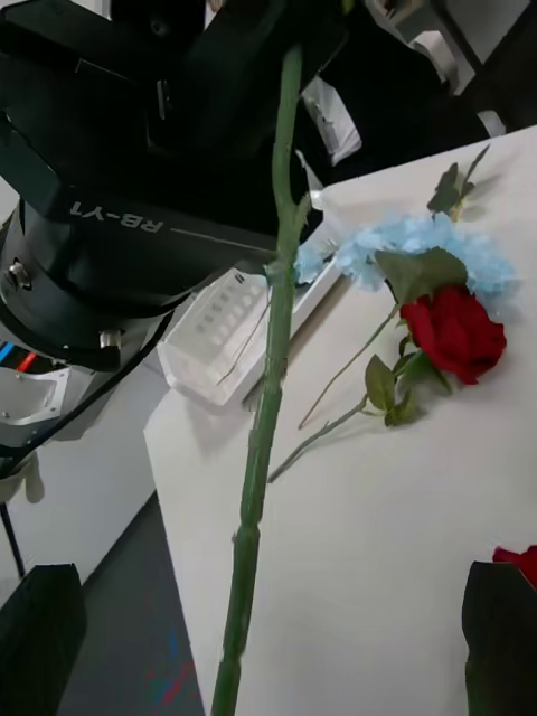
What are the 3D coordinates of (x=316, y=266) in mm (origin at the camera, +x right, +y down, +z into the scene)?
(87, -152, 721)

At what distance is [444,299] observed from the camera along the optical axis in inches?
14.68

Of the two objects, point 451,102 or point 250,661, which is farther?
point 451,102

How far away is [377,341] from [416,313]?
0.466 feet

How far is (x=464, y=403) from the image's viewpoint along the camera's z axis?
376mm

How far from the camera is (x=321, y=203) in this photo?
0.65 metres

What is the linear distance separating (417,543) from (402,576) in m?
0.03

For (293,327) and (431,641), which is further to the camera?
(293,327)

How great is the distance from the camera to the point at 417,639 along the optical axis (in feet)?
0.97

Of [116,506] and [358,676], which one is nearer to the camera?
[358,676]

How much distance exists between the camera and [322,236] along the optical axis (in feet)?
2.42

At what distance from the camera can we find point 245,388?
67.1 cm

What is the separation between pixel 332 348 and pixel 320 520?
0.24 m

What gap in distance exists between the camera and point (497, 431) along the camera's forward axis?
1.108ft

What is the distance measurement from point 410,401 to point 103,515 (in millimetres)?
2420

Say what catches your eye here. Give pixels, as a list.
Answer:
- stem (264, 448)

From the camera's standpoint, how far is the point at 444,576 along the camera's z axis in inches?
11.98

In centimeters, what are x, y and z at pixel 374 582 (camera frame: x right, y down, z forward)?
(8.8, 17.6, 34.4)
